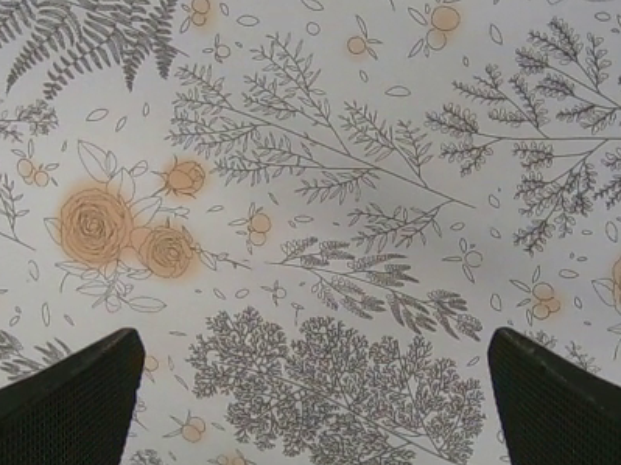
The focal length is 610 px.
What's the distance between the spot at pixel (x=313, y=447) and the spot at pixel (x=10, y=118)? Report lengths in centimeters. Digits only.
23.4
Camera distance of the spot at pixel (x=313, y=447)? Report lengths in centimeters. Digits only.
31.8
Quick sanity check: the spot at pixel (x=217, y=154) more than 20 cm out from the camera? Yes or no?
Yes.
